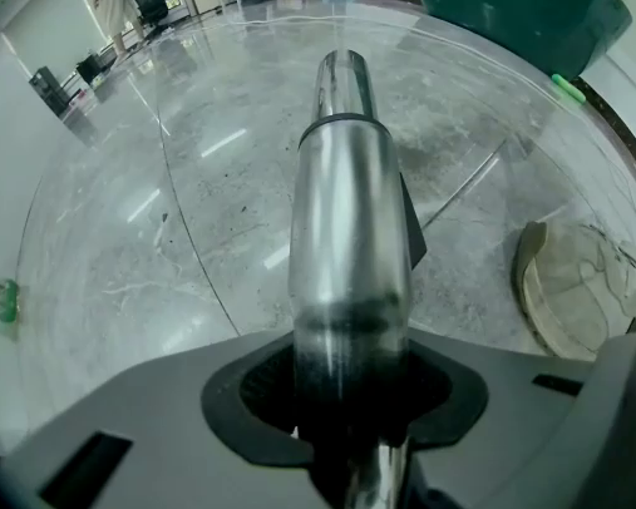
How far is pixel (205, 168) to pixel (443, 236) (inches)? 9.0
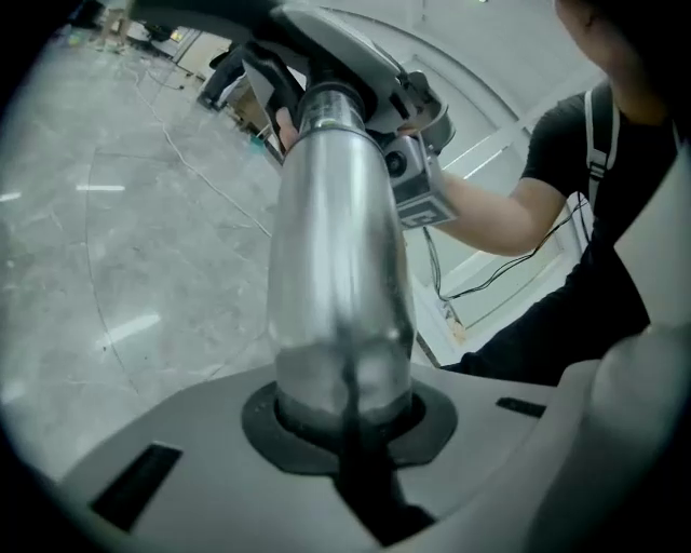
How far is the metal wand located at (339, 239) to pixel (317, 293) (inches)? 1.0
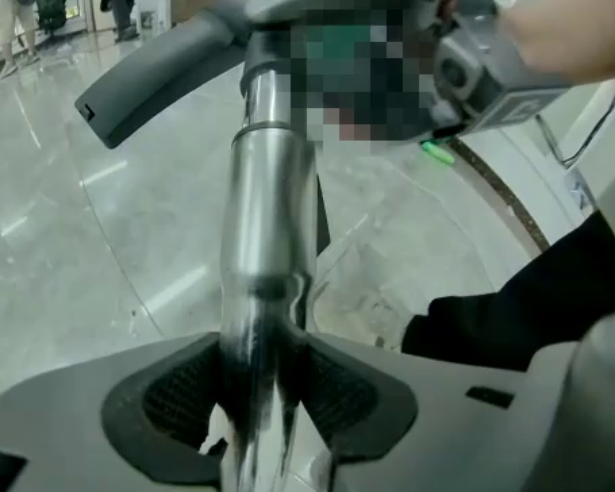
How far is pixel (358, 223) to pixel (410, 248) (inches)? 6.2
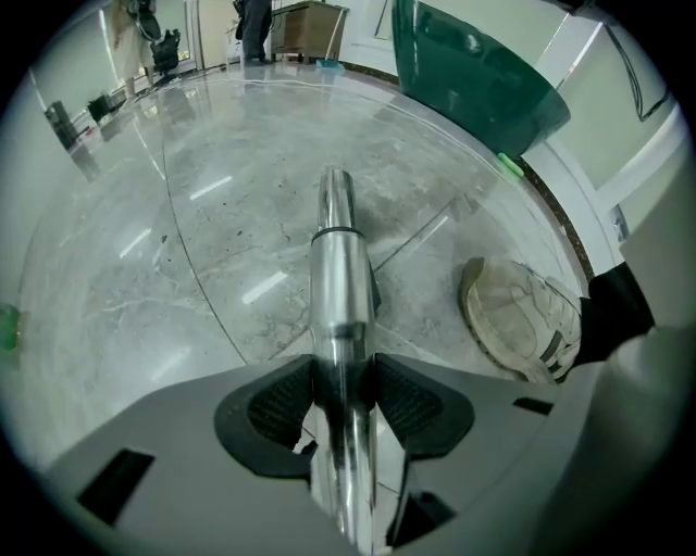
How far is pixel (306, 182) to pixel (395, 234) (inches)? 4.6
